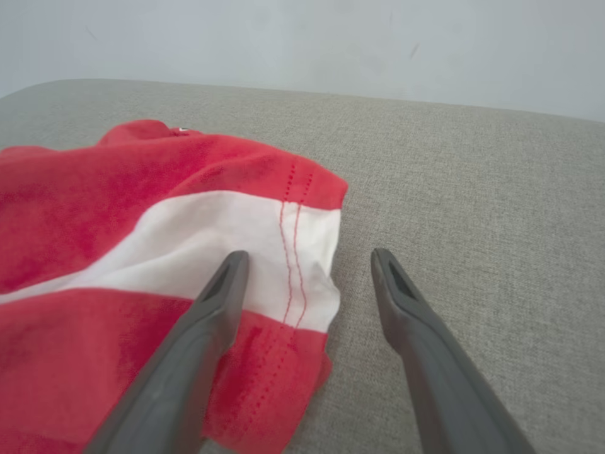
What distance is the point at (x=401, y=16) from the camera at (cm)? Answer in JSON.
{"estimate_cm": 37.7}
What distance separates the point at (x=327, y=71) from the point at (x=80, y=96) (cm)? Answer in JSON.
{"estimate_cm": 32.6}
At what distance from the camera does the point at (x=479, y=27) appear (cm)? Answer in JSON.
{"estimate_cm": 35.1}
In this picture, how far from the camera is the point at (x=499, y=124) (cm)? Answer in JSON.
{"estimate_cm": 22.0}
Can you tell how far the point at (x=341, y=85) is from the camera (cm)? Answer in JSON.
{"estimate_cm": 45.8}
